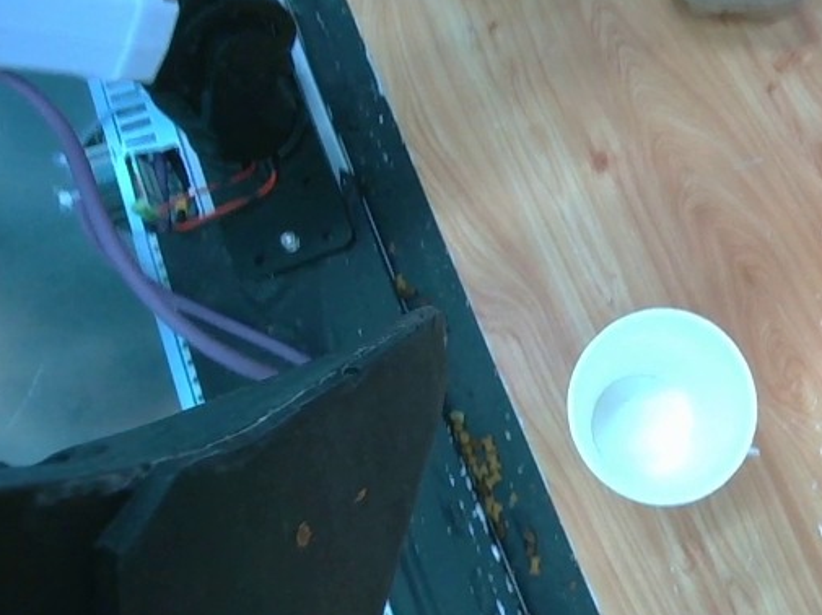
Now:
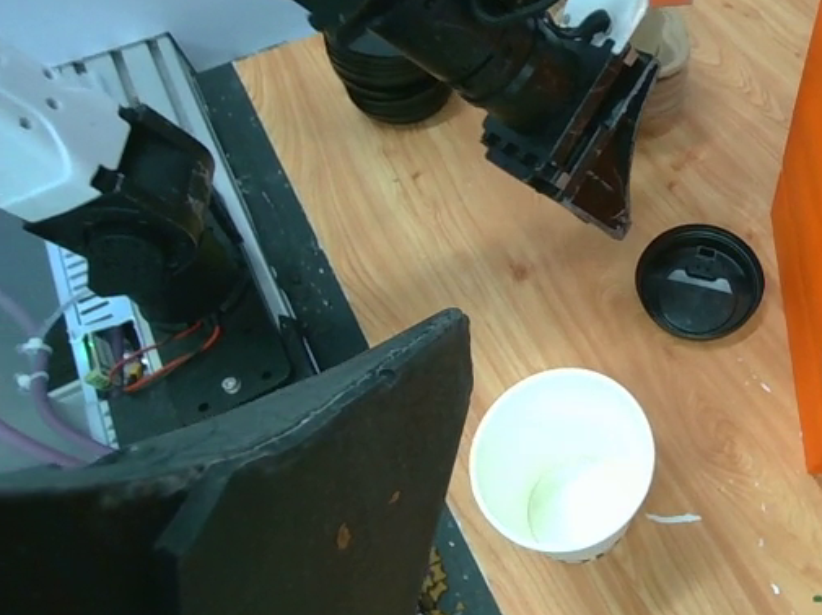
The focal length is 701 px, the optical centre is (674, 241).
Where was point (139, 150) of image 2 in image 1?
moved
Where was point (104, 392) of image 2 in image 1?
[152, 225]
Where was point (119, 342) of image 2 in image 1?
[164, 169]
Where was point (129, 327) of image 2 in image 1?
[174, 154]
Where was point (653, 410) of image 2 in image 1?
hidden
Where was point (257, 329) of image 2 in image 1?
[316, 179]
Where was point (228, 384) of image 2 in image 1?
[287, 240]
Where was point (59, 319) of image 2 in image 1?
[97, 132]
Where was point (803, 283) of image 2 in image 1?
out of view
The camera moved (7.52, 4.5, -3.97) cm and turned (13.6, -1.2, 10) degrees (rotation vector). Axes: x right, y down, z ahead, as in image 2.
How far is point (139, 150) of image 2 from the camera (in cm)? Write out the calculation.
In image 1: it moved, so can't triangulate
Depth ≈ 38.7 cm
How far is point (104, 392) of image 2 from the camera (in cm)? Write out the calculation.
In image 1: (152, 225)
Lens distortion: too large to triangulate
Depth ≈ 45.3 cm
